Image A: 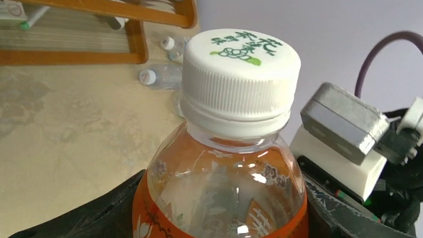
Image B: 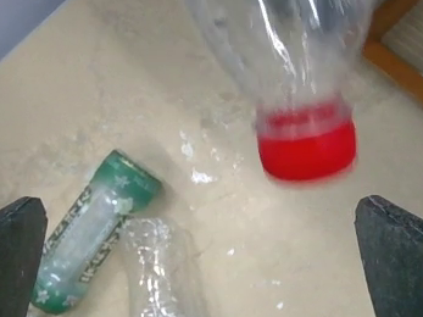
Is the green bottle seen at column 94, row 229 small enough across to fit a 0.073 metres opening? yes
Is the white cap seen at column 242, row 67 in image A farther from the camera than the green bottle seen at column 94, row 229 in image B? no
